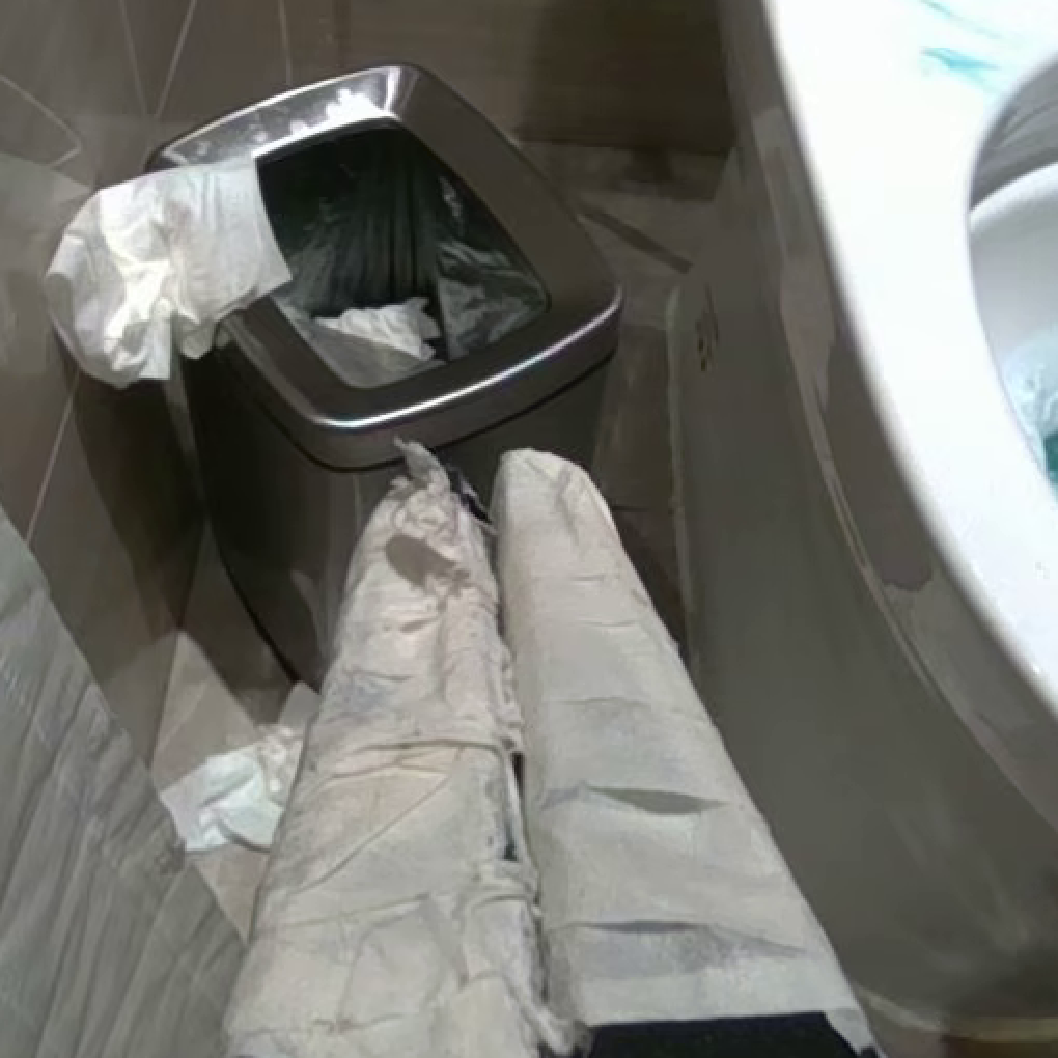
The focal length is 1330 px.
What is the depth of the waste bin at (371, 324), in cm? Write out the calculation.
Physical size ≈ 22.0 cm
Endpoints: (196, 445), (559, 196)
Size in pixels = √((559 - 196)² + (445 - 196)²) = 440 px
Depth = focal length · physical size / size in pixels = 1330 · 22.0 / 440 = 66.5 cm
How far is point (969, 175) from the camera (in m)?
0.482
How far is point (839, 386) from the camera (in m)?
0.451
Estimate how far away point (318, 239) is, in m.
0.746
